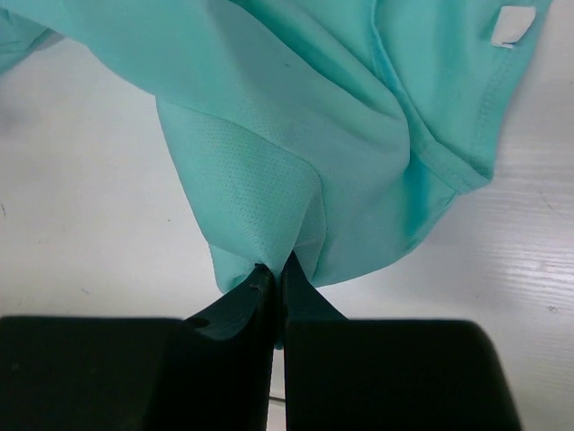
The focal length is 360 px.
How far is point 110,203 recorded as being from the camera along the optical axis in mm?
324

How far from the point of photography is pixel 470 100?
0.668 ft

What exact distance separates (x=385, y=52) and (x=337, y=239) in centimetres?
11.7

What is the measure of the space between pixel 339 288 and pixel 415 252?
6.5 centimetres

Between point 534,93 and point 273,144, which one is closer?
point 273,144

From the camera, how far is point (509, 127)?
0.213 meters

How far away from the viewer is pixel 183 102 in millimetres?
173

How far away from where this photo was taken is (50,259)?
36.7 centimetres

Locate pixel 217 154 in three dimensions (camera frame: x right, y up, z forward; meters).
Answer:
(-0.029, 0.025, 0.150)

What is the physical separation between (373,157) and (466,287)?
13.0cm

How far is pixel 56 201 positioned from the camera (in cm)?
34.3

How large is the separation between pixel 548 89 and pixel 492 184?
62mm

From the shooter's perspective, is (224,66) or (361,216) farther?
(361,216)

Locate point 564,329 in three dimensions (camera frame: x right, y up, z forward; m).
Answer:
(0.187, -0.077, 0.234)

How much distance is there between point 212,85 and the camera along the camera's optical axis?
0.166 metres

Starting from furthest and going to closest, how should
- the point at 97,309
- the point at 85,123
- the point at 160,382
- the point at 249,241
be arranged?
the point at 97,309, the point at 85,123, the point at 249,241, the point at 160,382

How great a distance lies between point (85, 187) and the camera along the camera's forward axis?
327mm

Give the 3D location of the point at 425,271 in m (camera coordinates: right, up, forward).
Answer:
(0.099, -0.040, 0.252)

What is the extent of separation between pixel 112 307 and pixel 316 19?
1.049 ft

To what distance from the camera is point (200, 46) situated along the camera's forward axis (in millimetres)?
176

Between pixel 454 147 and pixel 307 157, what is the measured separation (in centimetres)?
11.3

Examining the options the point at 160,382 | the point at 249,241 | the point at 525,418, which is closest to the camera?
the point at 160,382

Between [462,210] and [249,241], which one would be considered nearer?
[249,241]
